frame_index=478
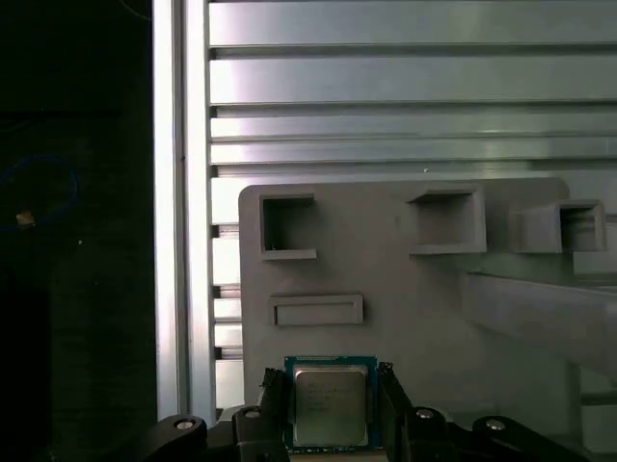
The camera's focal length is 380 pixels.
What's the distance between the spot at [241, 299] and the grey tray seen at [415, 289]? 112 mm
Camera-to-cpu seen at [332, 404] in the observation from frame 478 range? 147 mm
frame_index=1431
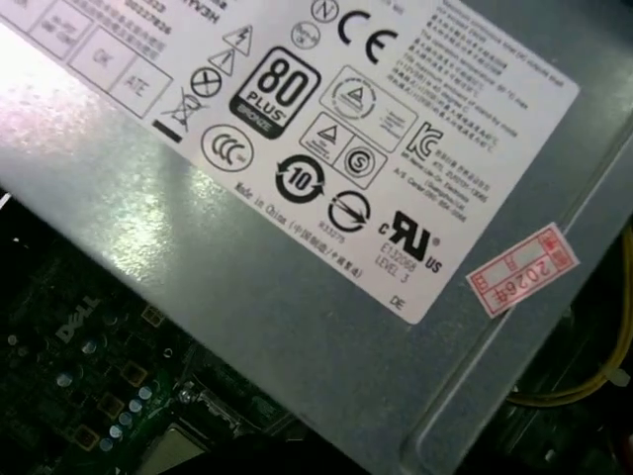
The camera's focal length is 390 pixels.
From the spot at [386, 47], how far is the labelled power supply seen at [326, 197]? 24 mm
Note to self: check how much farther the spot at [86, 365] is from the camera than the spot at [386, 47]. 135 mm
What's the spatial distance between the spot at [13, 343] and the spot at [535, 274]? 231 mm
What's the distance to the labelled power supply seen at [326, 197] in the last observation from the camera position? 55 mm
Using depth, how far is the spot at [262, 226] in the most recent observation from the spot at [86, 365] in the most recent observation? 185 mm
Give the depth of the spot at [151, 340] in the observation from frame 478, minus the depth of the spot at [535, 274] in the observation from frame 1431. 1031 mm
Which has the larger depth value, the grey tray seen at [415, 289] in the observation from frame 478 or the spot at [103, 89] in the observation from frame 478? The spot at [103, 89] in the observation from frame 478
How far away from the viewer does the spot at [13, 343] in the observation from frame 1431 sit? 191 mm
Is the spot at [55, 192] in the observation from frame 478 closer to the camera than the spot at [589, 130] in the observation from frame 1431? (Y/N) N
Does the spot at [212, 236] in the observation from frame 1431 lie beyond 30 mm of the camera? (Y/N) Y
